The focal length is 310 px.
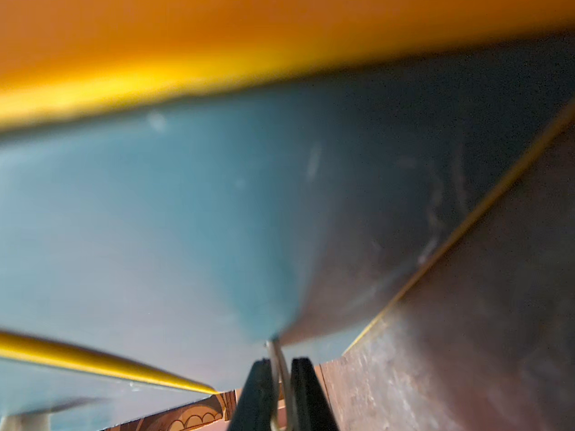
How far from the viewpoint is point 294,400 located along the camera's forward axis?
0.078m

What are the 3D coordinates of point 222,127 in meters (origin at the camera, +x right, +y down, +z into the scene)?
(-0.007, -0.008, 0.030)

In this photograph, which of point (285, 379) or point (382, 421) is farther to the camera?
point (382, 421)

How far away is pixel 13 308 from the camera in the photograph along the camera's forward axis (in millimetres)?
46

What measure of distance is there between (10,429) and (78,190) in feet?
0.360

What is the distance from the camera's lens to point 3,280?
0.040 metres

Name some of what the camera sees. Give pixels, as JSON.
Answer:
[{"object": "yellow band", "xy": [130, 30]}]

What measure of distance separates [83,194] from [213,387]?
0.136 meters

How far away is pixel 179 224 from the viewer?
0.130 feet

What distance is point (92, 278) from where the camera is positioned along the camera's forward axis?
0.146ft

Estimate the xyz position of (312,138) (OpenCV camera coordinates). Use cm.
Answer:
(0.3, -0.8, 3.3)

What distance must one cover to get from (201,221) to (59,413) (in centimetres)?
12.4

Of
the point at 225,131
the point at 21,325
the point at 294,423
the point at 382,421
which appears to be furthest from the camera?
the point at 382,421

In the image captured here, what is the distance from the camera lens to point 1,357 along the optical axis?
0.191 feet

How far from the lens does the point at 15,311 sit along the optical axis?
0.047 meters

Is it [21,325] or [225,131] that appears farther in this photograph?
[21,325]

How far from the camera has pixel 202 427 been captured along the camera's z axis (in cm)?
31.9

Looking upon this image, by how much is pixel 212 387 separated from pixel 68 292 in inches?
4.55
